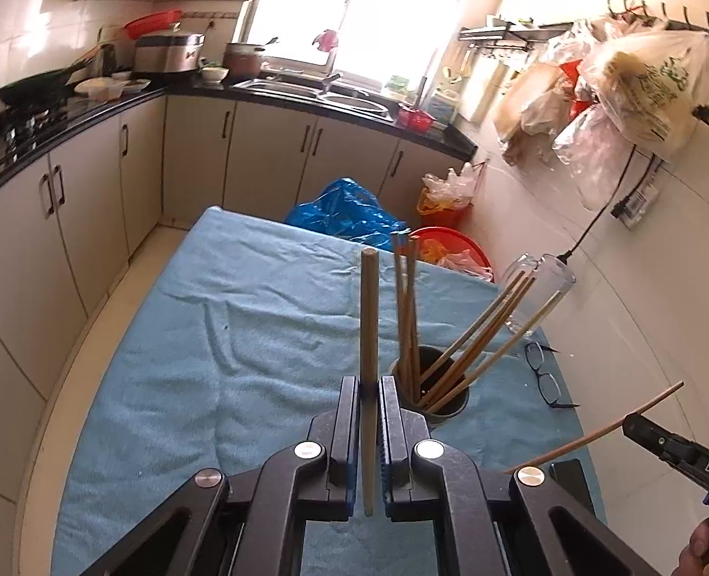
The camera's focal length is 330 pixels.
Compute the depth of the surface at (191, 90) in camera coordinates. 1101mm
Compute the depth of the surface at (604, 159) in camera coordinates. 542mm
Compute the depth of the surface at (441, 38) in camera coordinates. 1411mm
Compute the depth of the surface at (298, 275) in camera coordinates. 495mm
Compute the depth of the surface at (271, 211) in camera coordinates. 1530mm
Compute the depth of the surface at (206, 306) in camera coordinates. 394mm
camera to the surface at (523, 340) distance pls 552mm
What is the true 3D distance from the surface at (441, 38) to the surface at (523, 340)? 1777mm
